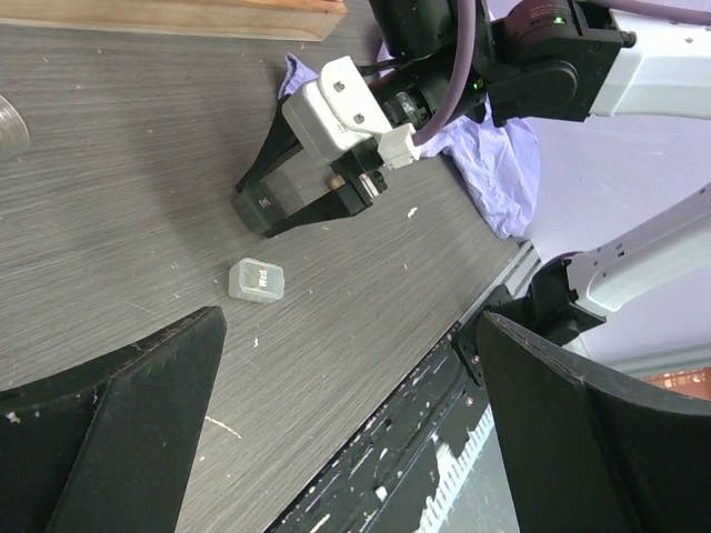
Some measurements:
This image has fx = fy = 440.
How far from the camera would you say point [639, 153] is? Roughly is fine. Roughly 0.70 m
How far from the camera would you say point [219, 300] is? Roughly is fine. Roughly 0.34 m
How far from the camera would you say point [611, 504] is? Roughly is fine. Roughly 0.07 m
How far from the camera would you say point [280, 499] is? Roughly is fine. Roughly 0.32 m
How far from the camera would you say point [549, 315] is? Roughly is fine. Roughly 0.51 m
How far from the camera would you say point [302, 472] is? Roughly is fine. Roughly 0.34 m
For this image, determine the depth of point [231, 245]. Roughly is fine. Roughly 0.36 m
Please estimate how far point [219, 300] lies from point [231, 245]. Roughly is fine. Roughly 0.05 m
